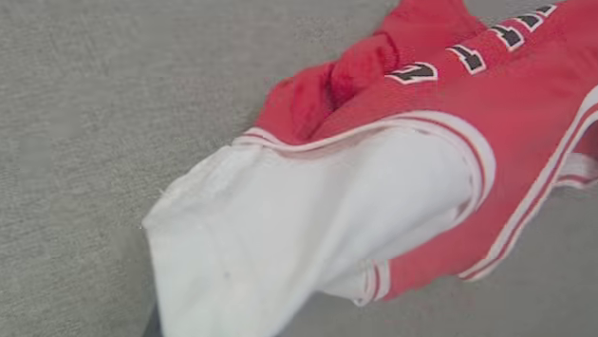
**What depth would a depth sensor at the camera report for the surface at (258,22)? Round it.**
~30 centimeters.

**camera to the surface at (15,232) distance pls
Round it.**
~18 centimeters.

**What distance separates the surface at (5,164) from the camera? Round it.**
~19 centimeters.

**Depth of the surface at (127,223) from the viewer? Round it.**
~21 centimeters.

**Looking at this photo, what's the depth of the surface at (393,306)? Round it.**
~25 centimeters.

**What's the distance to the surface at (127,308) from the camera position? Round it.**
~19 centimeters.

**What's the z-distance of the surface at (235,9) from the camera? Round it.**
~29 centimeters.

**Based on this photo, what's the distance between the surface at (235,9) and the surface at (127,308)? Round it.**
~19 centimeters.

